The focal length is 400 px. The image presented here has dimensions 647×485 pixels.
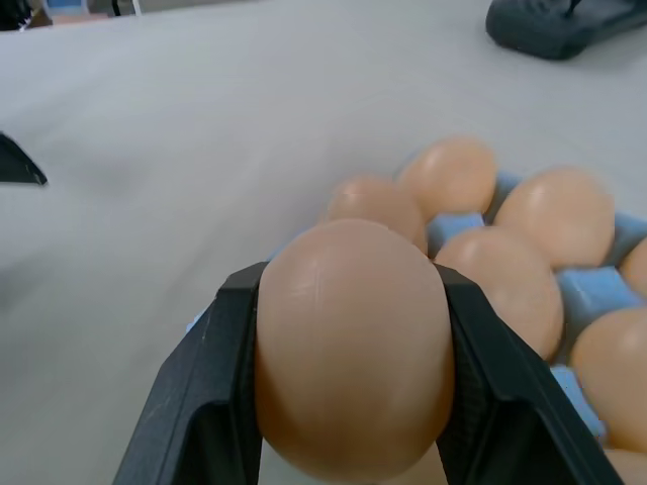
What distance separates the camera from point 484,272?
126mm

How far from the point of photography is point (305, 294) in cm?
6.6

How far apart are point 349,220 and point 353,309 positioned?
23 mm

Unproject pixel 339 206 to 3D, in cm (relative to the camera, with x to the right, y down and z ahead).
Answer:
(0.8, -1.3, 14.6)

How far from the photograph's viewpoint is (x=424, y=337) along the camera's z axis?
2.52 inches

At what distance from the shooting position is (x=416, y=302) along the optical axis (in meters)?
0.066

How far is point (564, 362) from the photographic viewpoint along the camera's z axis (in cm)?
12.6

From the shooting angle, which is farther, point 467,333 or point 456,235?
point 456,235

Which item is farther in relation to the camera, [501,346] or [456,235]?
[456,235]

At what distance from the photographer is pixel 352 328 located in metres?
0.062

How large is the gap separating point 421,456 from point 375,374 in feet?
0.061

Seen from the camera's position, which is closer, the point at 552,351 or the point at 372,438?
the point at 372,438

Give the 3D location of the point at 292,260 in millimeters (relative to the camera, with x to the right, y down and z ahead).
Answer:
(-5, 3, 72)

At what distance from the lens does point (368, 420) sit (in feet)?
0.200

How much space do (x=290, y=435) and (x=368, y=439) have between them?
1.2 centimetres

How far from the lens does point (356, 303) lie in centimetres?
6.4

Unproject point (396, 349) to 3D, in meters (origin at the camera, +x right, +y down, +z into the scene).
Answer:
(0.012, 0.017, 0.062)

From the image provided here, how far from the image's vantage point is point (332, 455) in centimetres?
6.3
